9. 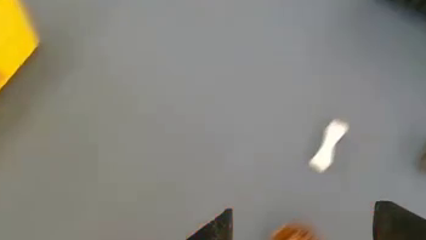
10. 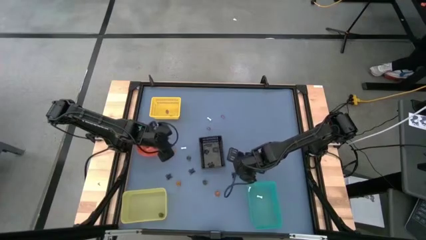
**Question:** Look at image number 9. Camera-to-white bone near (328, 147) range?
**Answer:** 7.6 inches

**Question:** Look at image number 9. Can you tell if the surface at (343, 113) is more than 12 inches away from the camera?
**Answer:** nope

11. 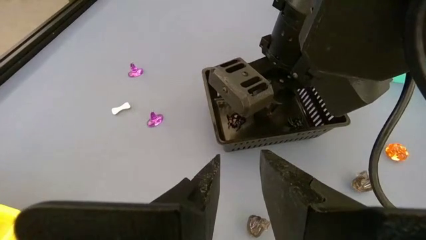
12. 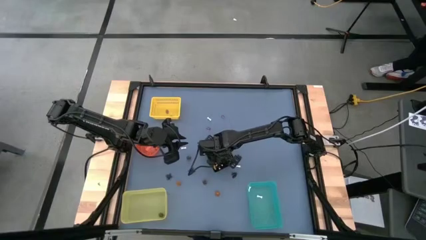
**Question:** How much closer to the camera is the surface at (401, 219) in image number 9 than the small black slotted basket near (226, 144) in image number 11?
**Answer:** 5.8 inches

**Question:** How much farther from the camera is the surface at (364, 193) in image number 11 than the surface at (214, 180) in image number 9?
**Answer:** 2.2 inches

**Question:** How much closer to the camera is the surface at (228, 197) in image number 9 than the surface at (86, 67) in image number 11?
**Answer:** 6.0 inches

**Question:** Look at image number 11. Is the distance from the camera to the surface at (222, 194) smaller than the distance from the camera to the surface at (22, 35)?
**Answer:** yep

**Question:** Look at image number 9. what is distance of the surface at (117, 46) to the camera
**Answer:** 8.6 inches

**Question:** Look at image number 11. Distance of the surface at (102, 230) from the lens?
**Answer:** 1.4 inches

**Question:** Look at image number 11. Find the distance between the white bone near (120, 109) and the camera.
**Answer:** 11.9 inches

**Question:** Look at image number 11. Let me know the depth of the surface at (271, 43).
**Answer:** 8.2 inches

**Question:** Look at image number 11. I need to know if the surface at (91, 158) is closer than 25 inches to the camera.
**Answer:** yep

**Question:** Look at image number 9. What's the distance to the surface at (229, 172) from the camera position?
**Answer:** 7.8 inches

